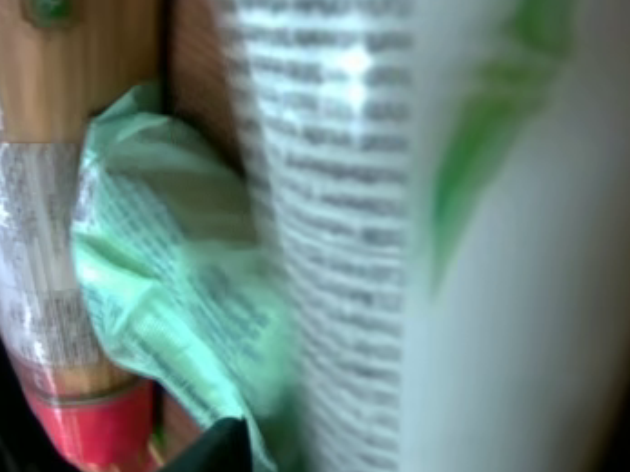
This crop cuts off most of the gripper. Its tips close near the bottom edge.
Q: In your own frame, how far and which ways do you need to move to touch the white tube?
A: right: 0.008 metres / up: 0.064 metres / back: 0.021 metres
